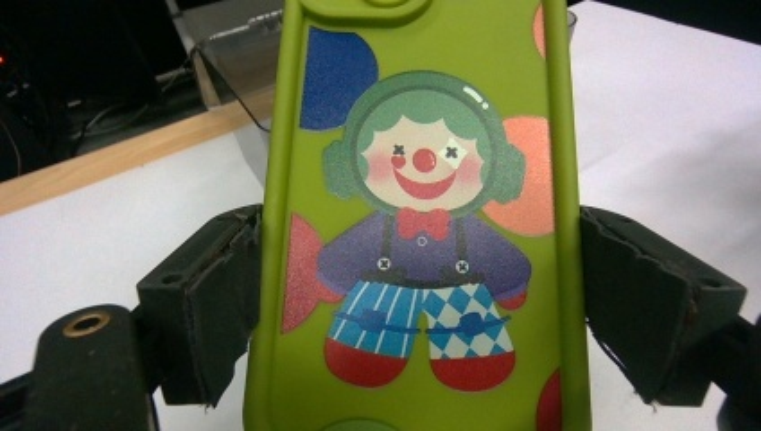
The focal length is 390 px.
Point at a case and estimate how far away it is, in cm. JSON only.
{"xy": [422, 216], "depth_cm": 8.5}
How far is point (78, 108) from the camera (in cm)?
180.6
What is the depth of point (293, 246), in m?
0.08
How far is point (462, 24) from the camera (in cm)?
9.5
